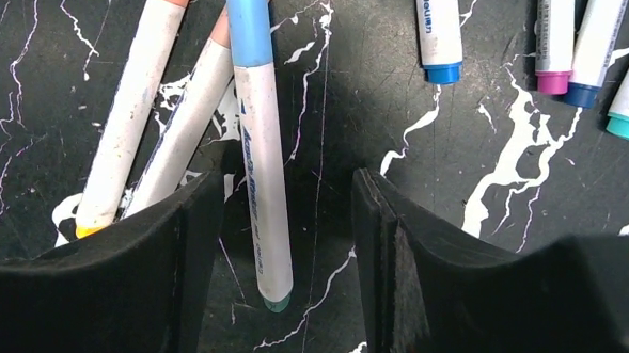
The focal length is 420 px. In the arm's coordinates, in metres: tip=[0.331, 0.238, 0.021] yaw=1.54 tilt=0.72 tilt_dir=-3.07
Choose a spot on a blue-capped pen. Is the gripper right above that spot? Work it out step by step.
Blue-capped pen: pixel (269, 221)
Going straight down, the gripper lands at: (287, 175)
Gap right in the image ≈ -0.006 m
Gap up in the image ≈ -0.014 m
Image right, in the arm's axes = (cos(yaw), sin(yaw)) = (cos(1.54), sin(1.54)) = (0.031, 1.000)
Image up, in the arm's axes = (-sin(yaw), cos(yaw)) = (-1.000, 0.031)
Move = gap right · image right + gap up · image up = -0.006 · (0.031, 1.000) + (-0.014) · (-1.000, 0.031) = (0.014, -0.006) m
Target = tip + move = (0.331, 0.238) + (0.014, -0.006) = (0.345, 0.232) m
Length of the move = √(0.014² + (-0.006)²) = 0.015 m
Lined up (within 0.02 m)? 0.015 < 0.02, so yes
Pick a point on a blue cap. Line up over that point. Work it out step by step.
Blue cap: pixel (249, 14)
Going straight down, the gripper lands at: (287, 175)
Gap right in the image ≈ -0.010 m
Gap up in the image ≈ 0.054 m
Image right, in the arm's axes = (cos(yaw), sin(yaw)) = (cos(1.54), sin(1.54)) = (0.031, 1.000)
Image up, in the arm's axes = (-sin(yaw), cos(yaw)) = (-1.000, 0.031)
Move = gap right · image right + gap up · image up = -0.010 · (0.031, 1.000) + 0.054 · (-1.000, 0.031) = (-0.054, -0.008) m
Target = tip + move = (0.331, 0.238) + (-0.054, -0.008) = (0.277, 0.230) m
Length of the move = √((-0.054)² + (-0.008)²) = 0.055 m
Lined up to begin with (within 0.02 m)? 0.055 ≥ 0.02, so no
